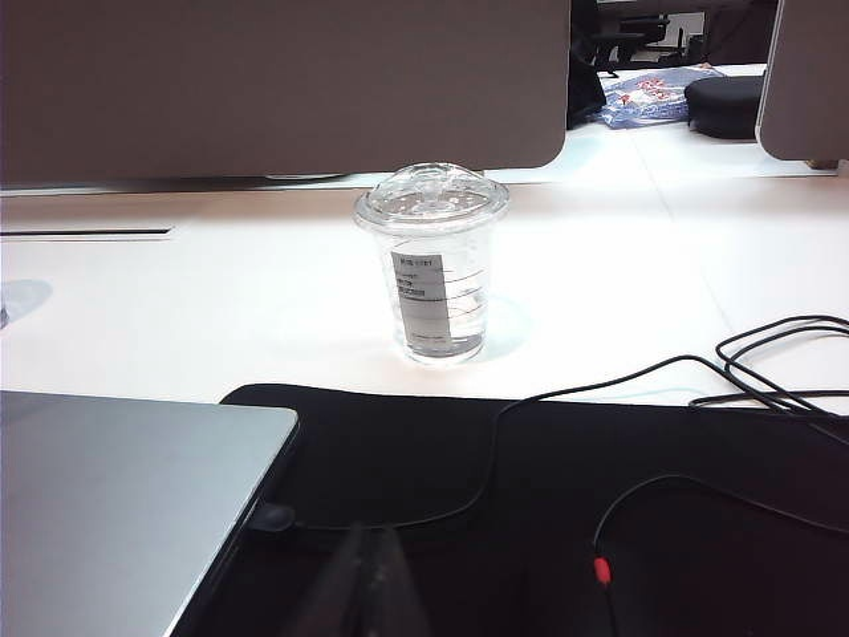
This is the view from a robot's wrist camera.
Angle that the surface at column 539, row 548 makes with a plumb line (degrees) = 81
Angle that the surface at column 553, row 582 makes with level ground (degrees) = 30
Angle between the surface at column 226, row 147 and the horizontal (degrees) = 83
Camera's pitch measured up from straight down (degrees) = 60
